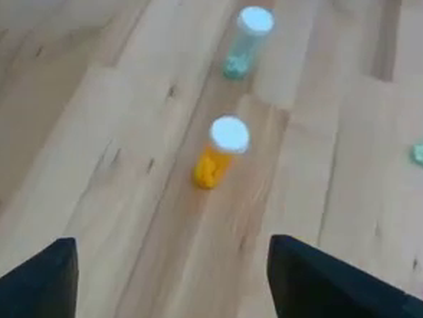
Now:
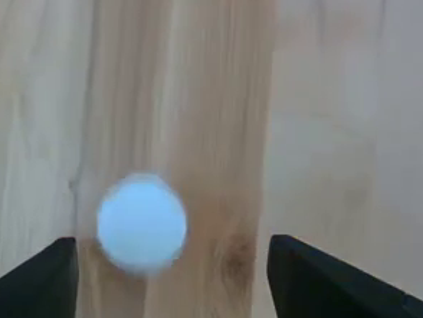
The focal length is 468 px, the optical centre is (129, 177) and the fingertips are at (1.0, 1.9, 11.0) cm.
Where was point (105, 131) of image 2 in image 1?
[133, 312]
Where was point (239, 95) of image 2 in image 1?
[219, 316]
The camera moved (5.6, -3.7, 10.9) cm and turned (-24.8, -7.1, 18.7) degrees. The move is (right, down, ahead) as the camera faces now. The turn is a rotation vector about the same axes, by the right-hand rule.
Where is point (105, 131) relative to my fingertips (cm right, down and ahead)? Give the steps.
Match in image 1: (133, 312)
Lens distortion: small
Without the rotation = (133, 312) rotated by (24.8, 7.1, -18.7) degrees = (200, 91)
Parallax in x = 200 − 105 = 95 px
Pixels from centre = 200 − 129 = 71 px
Depth = (focal length × move right − pixels from centre × move ahead) ÷ parallax = (468 × 5.6 − 71 × 10.9) ÷ 95 = (2620.8 − 773.9) ÷ 95 = 1846.9 ÷ 95 = 19.4 cm
Right of the camera = (x − centre x) × depth ÷ focal length = (105 − 129) × 19.4 ÷ 468 = -1.0 cm
Down from the camera = (y − centre y) × depth ÷ focal length = (131 − 177) × 19.4 ÷ 468 = -1.9 cm
From the fingertips = (right, down, depth) − fingertips = (-1.0, -1.9, 19.4) − (1.0, 1.9, 11.0) = (-2.0, -3.8, 8.4) cm
Between the fingers? no
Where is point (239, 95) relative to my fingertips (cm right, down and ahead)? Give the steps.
Match in image 1: (219, 316)
Lens distortion: small
Without the rotation = (219, 316) rotated by (24.8, 7.1, -18.7) degrees = (286, 67)
Parallax in x = 286 − 239 = 47 px
Pixels from centre = 286 − 129 = 157 px
Depth = (focal length × move right − pixels from centre × move ahead) ÷ parallax = (468 × 5.6 − 157 × 10.9) ÷ 47 = (2620.8 − 1711.3) ÷ 47 = 909.5 ÷ 47 = 19.4 cm
Right of the camera = (x − centre x) × depth ÷ focal length = (239 − 129) × 19.4 ÷ 468 = 4.6 cm
Down from the camera = (y − centre y) × depth ÷ focal length = (95 − 177) × 19.4 ÷ 468 = -3.4 cm
From the fingertips = (right, down, depth) − fingertips = (4.6, -3.4, 19.4) − (1.0, 1.9, 11.0) = (3.6, -5.3, 8.4) cm
Between the fingers? no
